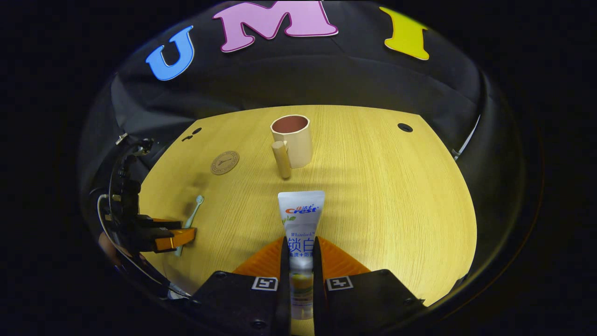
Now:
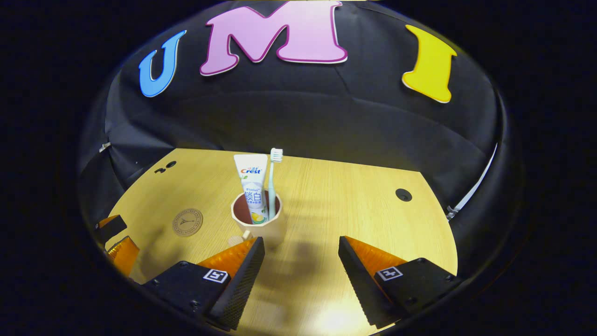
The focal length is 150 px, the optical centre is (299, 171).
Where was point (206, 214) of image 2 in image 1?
[241, 151]
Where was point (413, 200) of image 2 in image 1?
[416, 134]
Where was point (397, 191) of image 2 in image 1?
[399, 124]
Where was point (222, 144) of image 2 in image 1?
[244, 104]
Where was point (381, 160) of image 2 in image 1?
[381, 104]
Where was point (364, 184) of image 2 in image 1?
[369, 121]
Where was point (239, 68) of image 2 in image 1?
[255, 44]
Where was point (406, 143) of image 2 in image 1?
[399, 89]
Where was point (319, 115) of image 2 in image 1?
[324, 71]
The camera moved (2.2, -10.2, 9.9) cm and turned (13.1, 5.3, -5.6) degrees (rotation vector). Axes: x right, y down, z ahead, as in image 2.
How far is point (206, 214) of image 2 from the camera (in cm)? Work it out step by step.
Match in image 1: (241, 151)
Lens distortion: too large to triangulate
Depth ~ 29.4 cm
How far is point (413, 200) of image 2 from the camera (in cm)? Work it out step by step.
Match in image 1: (416, 134)
Lens distortion: too large to triangulate
Depth ~ 31.8 cm
